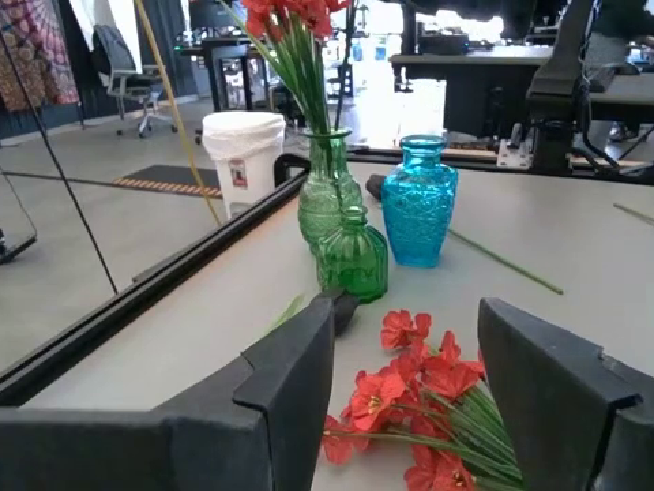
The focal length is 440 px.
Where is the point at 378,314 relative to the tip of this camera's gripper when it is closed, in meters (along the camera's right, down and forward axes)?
(0.026, 0.040, 0.278)

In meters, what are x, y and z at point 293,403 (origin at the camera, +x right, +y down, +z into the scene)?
(-0.005, 0.025, 0.071)

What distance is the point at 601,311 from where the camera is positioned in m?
0.37

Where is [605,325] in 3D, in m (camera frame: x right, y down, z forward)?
(0.236, 0.067, 0.351)

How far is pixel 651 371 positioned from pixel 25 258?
293.8cm

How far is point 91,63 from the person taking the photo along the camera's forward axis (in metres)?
4.78

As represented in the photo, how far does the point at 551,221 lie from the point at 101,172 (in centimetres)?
385.1

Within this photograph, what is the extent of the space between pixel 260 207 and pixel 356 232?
0.23 metres

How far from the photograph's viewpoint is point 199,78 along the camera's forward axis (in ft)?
15.97

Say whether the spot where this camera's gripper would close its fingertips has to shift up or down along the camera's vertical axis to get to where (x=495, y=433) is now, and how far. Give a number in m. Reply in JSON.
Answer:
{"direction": "down", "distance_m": 0.087}

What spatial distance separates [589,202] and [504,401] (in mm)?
609

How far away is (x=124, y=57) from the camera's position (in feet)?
15.85

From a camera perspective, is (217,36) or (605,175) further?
(217,36)

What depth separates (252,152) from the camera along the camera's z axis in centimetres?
214.7

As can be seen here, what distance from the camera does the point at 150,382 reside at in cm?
33.0

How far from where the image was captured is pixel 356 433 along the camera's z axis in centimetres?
25.2

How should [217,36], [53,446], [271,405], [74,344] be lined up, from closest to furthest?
1. [53,446]
2. [271,405]
3. [74,344]
4. [217,36]

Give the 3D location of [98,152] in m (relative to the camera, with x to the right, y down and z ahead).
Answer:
(-2.113, -0.869, 4.302)

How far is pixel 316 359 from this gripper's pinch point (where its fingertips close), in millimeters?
32

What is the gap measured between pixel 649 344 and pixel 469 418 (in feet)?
0.62

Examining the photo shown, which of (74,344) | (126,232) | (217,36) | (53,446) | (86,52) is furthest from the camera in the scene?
(86,52)

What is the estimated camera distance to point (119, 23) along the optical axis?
15.588ft

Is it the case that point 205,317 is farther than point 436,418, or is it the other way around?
point 205,317

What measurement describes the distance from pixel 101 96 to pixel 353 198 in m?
5.33

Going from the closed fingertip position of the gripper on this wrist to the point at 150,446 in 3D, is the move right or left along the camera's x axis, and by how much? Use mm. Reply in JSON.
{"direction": "left", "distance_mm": 34}

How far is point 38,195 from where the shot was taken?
3.43m

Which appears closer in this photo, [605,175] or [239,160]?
[605,175]
